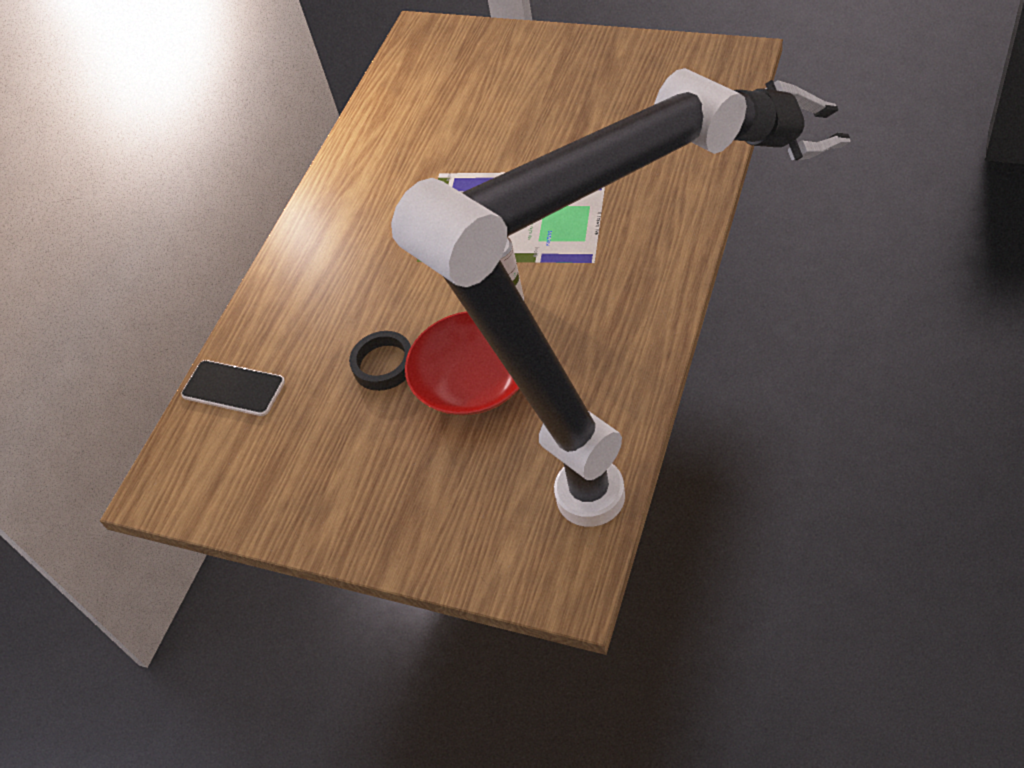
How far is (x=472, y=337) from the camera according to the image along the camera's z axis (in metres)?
1.72

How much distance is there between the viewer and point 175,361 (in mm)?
2165

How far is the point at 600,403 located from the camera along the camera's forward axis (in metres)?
1.62

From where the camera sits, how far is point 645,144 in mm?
1168

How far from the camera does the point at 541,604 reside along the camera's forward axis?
4.758 feet

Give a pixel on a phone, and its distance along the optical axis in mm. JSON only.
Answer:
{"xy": [233, 387], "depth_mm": 1738}

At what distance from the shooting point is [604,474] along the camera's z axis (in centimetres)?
146.3

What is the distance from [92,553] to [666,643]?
107.5cm

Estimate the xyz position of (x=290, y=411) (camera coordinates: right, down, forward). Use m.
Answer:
(-0.338, 0.042, 1.703)

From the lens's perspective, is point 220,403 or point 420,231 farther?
point 220,403

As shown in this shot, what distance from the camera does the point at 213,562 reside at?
2.38m

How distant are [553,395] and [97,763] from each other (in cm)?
142.3

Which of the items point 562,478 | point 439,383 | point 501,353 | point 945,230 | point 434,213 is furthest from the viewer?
point 945,230

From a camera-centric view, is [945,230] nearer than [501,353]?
No

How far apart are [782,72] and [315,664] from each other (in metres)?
1.98

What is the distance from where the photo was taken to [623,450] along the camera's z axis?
1571mm

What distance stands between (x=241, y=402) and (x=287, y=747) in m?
0.77

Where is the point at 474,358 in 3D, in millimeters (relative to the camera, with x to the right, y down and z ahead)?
(-57, -39, 1705)
